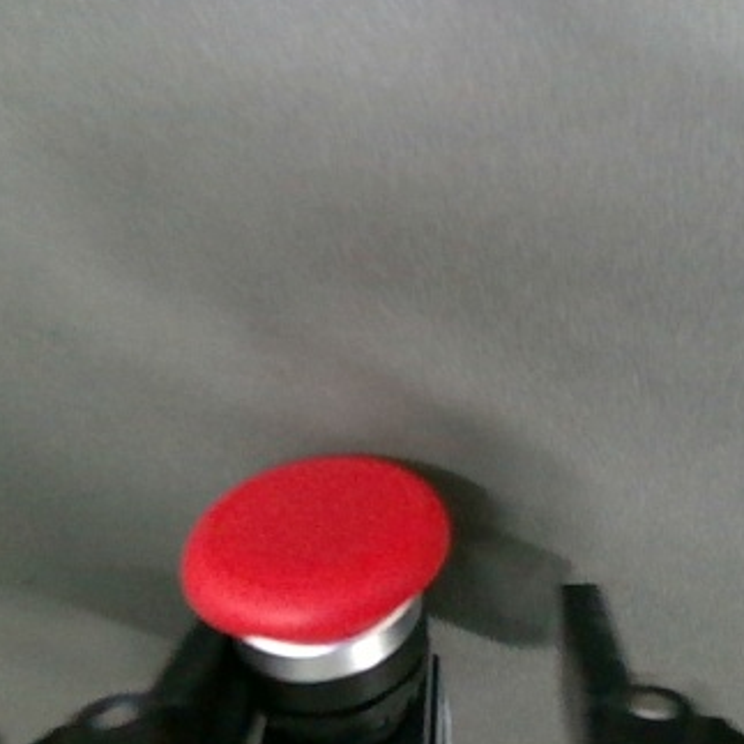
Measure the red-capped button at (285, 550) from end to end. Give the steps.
Physical span ≈ 3.7 cm
Endpoints: (185, 550), (448, 550)
Span in the image = 448 - 185 = 263 px
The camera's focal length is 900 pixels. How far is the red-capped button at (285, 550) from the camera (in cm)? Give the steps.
Depth = focal length · physical span / span in the image = 900 · 3.7 / 263 = 12.7 cm
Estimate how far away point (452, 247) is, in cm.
13.1
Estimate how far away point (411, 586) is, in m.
0.124
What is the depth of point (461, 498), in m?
0.149
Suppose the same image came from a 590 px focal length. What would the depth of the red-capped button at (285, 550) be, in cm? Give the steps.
Depth = focal length · physical span / span in the image = 590 · 3.7 / 263 = 8.3 cm
